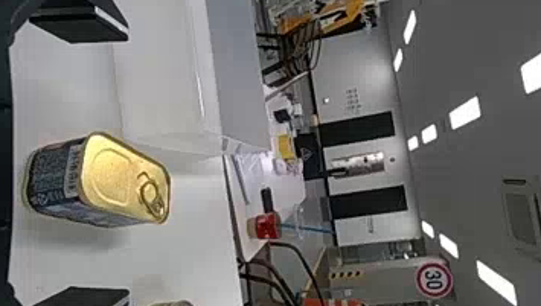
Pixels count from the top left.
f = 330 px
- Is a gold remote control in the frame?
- no
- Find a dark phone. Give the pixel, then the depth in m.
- not in the image
